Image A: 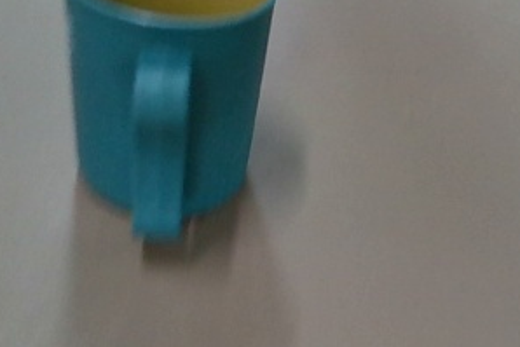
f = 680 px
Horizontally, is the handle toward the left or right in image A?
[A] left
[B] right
A

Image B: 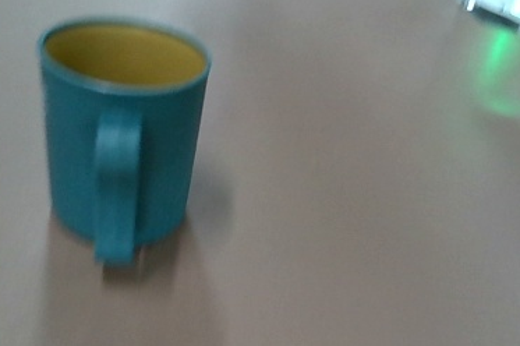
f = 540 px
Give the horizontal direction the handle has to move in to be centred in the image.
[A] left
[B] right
B

